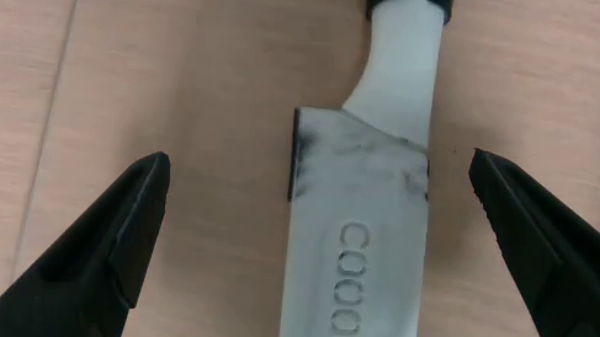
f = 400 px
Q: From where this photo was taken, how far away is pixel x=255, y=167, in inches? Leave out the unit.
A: 5.9
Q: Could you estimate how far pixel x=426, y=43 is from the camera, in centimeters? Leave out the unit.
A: 14.1
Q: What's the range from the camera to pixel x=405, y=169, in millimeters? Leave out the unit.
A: 133
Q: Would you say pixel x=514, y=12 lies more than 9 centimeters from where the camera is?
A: yes
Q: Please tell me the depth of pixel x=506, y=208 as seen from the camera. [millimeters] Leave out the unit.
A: 104
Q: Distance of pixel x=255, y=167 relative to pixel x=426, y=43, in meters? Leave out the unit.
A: 0.075
